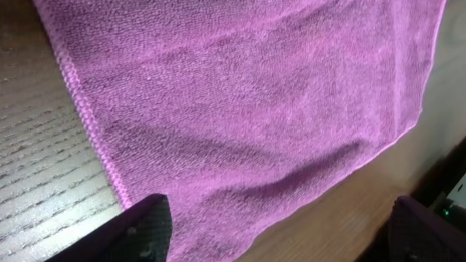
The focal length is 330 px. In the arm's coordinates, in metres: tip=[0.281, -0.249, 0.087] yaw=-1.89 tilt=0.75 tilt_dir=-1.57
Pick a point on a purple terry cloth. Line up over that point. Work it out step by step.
Purple terry cloth: at (241, 25)
Where the gripper would land: (149, 125)
Gap right in the picture ~ 0.055 m
Gap up in the picture ~ 0.049 m
Picture right, in the arm's axes = (cos(yaw), sin(yaw)) = (cos(-1.89), sin(-1.89)) = (-0.314, -0.949)
Picture up, in the arm's axes = (-sin(yaw), cos(yaw)) = (0.949, -0.314)
Move = gap right * picture right + gap up * picture up = 0.055 * (-0.314, -0.949) + 0.049 * (0.949, -0.314) = (0.029, -0.068) m
Goal = tip + move = (0.281, -0.249) + (0.029, -0.068) = (0.310, -0.317) m
Distance to move = sqrt(0.029**2 + (-0.068)**2) = 0.074 m
Lined up to begin with (within 0.02 m)? 0.074 >= 0.02, so no
